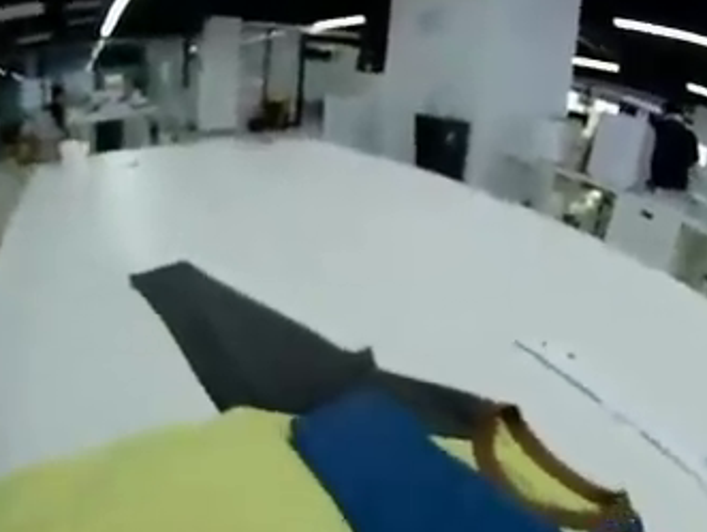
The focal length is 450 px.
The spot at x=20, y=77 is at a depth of 4.67 metres.
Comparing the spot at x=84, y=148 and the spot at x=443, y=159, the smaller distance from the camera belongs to the spot at x=84, y=148.
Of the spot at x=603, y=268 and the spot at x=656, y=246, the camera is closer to the spot at x=603, y=268.
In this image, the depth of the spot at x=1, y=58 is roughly 4.48 metres.
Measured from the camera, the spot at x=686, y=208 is 2.11 metres away.
